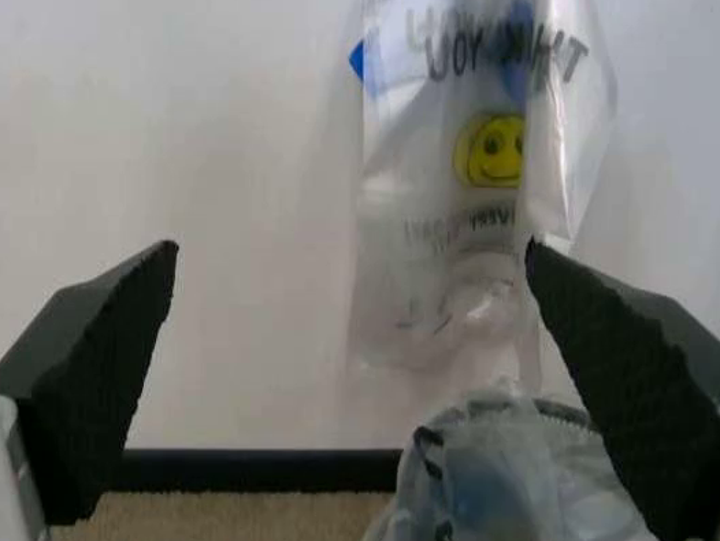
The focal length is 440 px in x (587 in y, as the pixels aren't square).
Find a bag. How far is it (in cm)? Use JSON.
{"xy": [487, 82], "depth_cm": 46.0}
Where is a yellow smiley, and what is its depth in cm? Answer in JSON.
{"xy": [487, 156], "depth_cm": 47.9}
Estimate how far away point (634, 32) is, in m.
0.466
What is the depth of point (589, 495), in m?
0.315
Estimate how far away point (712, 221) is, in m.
0.544
